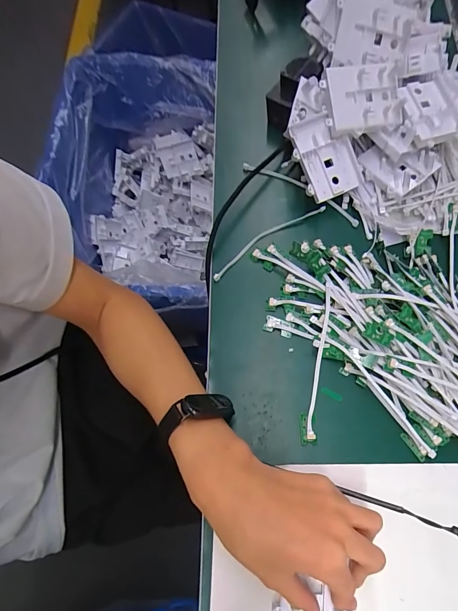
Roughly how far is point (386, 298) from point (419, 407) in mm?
113

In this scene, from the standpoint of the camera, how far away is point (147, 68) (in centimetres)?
79.5

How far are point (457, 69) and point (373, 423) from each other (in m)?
0.479

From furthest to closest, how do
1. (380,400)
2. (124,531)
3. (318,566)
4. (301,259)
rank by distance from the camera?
(124,531), (301,259), (380,400), (318,566)

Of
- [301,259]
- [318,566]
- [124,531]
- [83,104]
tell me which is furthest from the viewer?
[83,104]

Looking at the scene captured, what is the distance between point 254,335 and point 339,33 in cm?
33.3

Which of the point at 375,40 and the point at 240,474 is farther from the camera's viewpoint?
the point at 375,40

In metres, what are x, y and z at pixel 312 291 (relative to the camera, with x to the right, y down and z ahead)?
(0.094, -0.010, 0.367)

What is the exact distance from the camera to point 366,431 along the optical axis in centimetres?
29.9

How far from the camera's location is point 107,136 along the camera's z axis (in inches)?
35.92

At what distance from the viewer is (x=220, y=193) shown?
1.422ft

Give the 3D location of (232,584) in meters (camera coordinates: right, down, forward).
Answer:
(0.004, 0.234, 0.251)

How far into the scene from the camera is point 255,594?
24.7cm

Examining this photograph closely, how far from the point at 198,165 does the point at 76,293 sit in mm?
610

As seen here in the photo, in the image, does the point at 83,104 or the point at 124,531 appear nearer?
the point at 124,531

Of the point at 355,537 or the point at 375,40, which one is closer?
the point at 355,537

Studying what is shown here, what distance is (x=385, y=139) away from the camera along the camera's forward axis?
403 millimetres

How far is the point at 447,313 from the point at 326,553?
25.6 cm

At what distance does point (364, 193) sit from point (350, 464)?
30.7cm

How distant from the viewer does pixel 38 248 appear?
0.304m

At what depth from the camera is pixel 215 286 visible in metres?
0.393

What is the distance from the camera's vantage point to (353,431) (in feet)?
0.986

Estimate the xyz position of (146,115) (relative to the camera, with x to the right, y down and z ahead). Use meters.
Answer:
(-0.152, -0.377, 0.852)
